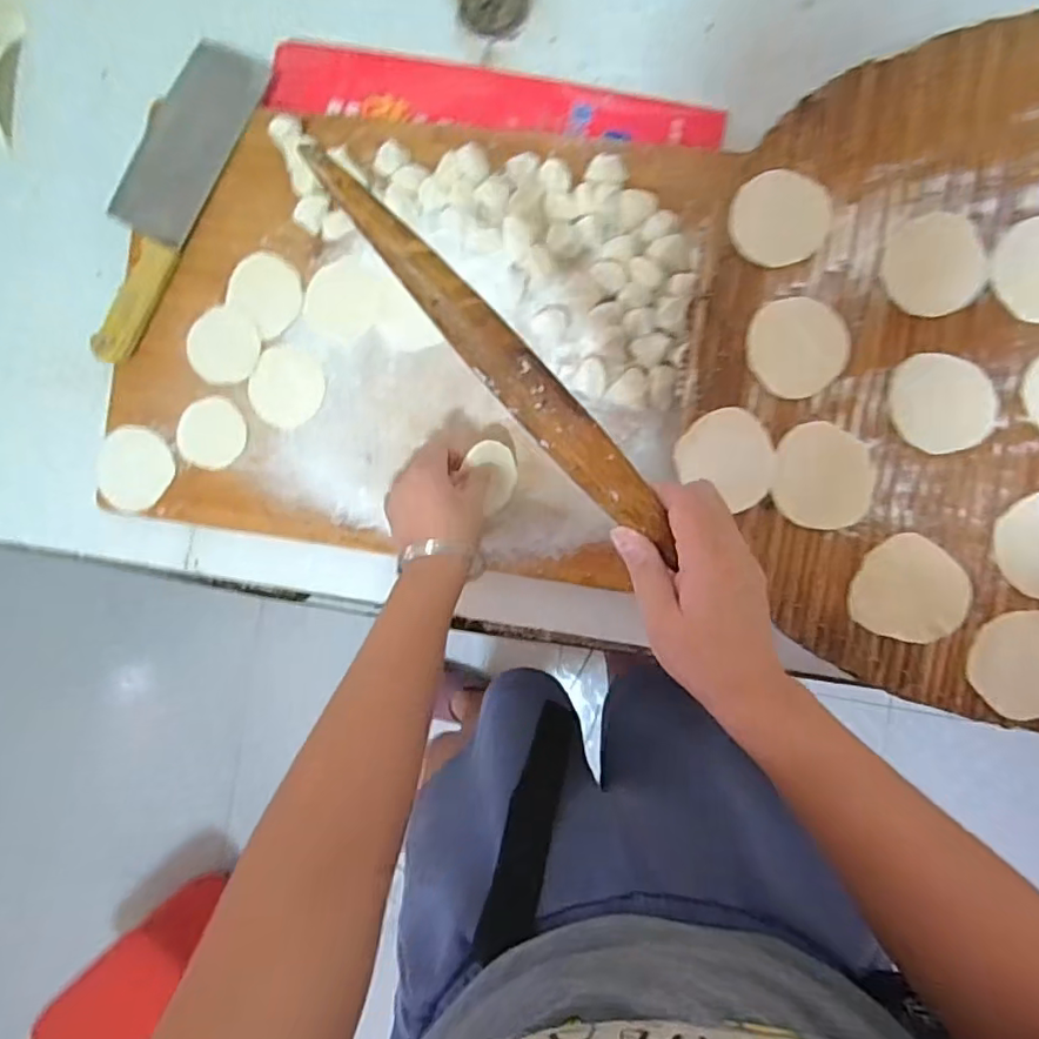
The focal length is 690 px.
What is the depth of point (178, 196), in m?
0.571
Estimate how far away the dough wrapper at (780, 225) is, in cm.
45.8
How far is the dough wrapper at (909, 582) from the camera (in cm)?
44.9
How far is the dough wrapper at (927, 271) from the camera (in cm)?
45.0
